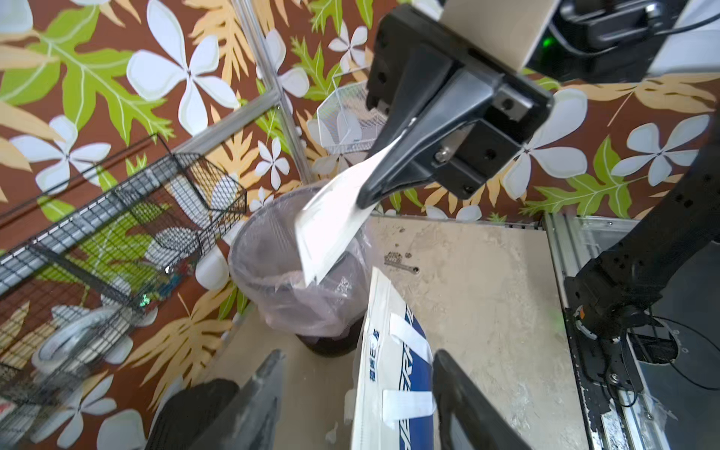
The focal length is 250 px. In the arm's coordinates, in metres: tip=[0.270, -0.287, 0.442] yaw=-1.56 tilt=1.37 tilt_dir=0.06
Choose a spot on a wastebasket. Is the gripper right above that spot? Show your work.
Wastebasket: at (318, 311)
Going straight down, the gripper lands: below the picture
Offset right in the picture ≈ -0.109 m
Offset up in the picture ≈ 0.172 m
Picture right, in the arm's axes = (cos(yaw), sin(yaw)) = (cos(-1.56), sin(-1.56)) = (0.011, -1.000)
Picture up, in the arm's axes = (-sin(yaw), cos(yaw)) = (1.000, 0.011)
Move = offset right · picture right + offset up · picture up = -0.109 · (0.011, -1.000) + 0.172 · (1.000, 0.011) = (0.171, 0.111) m
New position = tip + move = (0.270, -0.287) + (0.171, 0.111) = (0.441, -0.176) m
Length of the move = √(0.171² + 0.111²) = 0.204 m
Lined up (within 0.02 m)? 0.204 ≥ 0.02, so no
